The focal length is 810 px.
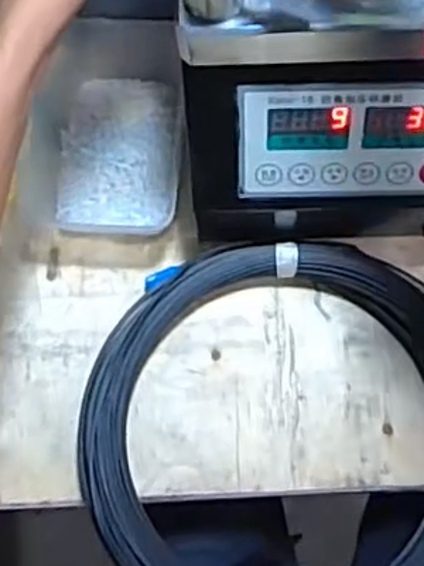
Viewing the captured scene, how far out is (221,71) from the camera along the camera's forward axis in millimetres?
487

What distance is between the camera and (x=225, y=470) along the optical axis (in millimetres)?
624

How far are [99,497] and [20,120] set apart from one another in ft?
1.003

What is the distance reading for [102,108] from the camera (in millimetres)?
689

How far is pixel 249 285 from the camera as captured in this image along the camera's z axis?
0.645 meters

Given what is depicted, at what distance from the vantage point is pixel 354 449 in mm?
624

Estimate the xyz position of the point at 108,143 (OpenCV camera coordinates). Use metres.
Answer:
(-0.087, -0.117, 0.677)

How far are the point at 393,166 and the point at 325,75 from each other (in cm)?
8.1

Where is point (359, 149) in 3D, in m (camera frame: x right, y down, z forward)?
(0.097, -0.088, 0.525)

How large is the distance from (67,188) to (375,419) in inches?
12.16

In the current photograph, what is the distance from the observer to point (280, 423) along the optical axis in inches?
24.82

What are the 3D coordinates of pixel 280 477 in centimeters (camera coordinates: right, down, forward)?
(5.2, 14.7, 62.1)

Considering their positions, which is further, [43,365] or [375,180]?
[43,365]

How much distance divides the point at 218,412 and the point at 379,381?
12.8 cm

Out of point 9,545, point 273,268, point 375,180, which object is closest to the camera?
point 375,180

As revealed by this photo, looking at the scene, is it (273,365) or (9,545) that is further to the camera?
(9,545)

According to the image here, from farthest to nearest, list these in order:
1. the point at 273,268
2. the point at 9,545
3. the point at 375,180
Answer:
the point at 9,545 > the point at 273,268 > the point at 375,180

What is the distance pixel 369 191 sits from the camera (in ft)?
1.800

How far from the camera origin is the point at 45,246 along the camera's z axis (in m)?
0.671

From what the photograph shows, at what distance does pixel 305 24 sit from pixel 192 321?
0.921 ft

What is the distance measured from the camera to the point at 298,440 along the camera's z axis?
627 millimetres

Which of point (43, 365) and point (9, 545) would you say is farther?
point (9, 545)

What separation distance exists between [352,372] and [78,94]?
32.2 cm
